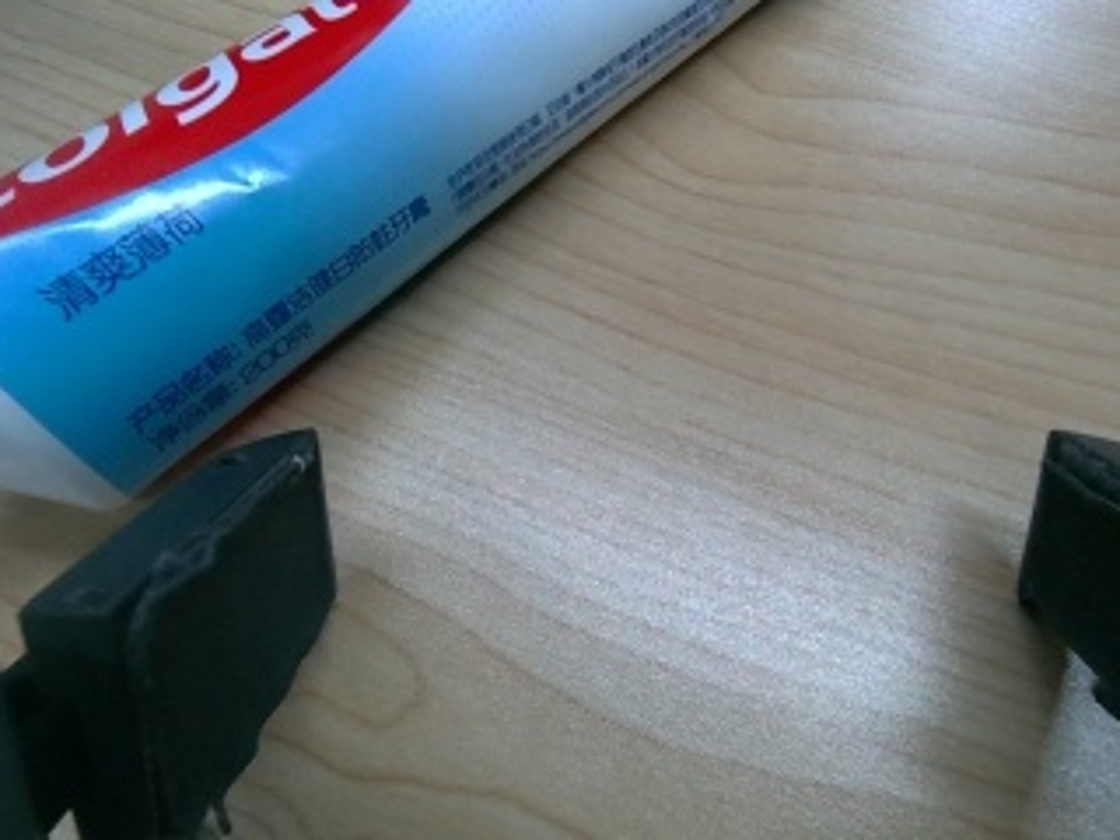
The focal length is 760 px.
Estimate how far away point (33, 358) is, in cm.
7.8
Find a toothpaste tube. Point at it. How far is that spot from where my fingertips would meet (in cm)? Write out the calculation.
Where the fingertips would meet: pixel (667, 463), depth ≈ 11.2 cm
Toothpaste tube: pixel (120, 288), depth ≈ 8.3 cm
Forward = object depth - fingertip depth = 8.3 - 11.2 = -2.9 cm
Right of the fingertips ≈ -6.2 cm
Down from the fingertips ≈ -2.1 cm
Distance = sqrt(forward^2 + right^2 + down^2) = sqrt((-2.9)^2 + (-6.2)^2 + (-2.1)^2) = 7.2 cm
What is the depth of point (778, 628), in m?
0.098
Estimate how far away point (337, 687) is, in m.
0.095
